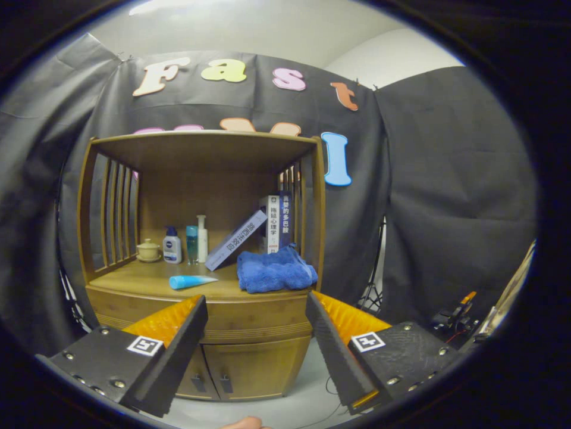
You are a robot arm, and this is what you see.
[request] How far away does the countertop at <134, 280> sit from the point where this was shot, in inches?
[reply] ~13.5 in.
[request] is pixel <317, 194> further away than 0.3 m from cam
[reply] Yes.
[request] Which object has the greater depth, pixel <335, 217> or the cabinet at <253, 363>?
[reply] Pixel <335, 217>.
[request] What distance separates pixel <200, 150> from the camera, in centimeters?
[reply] ~45.1 cm.
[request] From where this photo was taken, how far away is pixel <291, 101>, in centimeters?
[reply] ~82.2 cm.
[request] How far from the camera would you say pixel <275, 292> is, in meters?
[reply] ~0.379 m.
